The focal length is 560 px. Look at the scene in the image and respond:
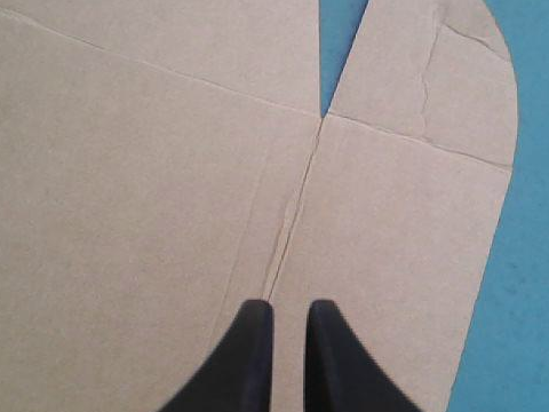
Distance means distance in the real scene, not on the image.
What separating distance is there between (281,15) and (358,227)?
0.379 ft

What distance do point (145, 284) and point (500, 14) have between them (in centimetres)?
22.8

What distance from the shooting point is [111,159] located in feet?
0.926

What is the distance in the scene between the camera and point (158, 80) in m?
0.285

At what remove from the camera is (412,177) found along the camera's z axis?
0.286 metres

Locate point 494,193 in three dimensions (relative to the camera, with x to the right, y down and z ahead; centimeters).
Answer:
(11.2, -0.6, 28.7)

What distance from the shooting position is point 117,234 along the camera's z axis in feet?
0.920

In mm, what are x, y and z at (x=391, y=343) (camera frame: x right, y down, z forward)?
(58, 68, 282)

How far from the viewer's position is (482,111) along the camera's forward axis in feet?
0.948

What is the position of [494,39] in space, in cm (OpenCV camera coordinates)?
(11.4, -8.6, 29.1)

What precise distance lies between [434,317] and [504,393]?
0.165 feet

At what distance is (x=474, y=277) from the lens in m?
0.284

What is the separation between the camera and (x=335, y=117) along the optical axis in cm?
28.7

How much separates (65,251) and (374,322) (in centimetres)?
15.6

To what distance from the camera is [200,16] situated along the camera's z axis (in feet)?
0.944

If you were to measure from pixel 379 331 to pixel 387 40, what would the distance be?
148 millimetres

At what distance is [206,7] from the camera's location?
28.8cm

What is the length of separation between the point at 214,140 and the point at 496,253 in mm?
154
